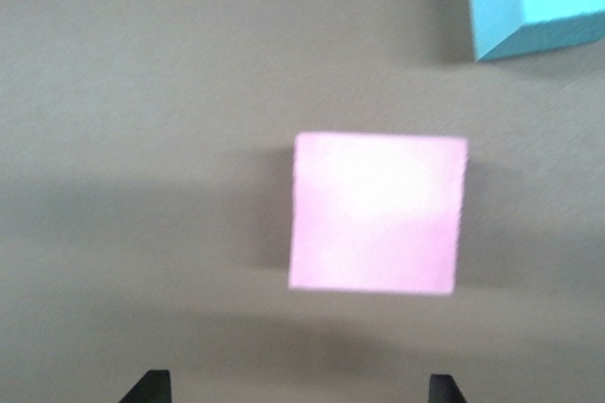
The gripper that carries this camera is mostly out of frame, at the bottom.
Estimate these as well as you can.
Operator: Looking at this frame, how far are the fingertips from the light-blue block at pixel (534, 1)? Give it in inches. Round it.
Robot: roughly 7 inches
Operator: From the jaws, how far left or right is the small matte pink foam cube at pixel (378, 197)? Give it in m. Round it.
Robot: right: 0.03 meters
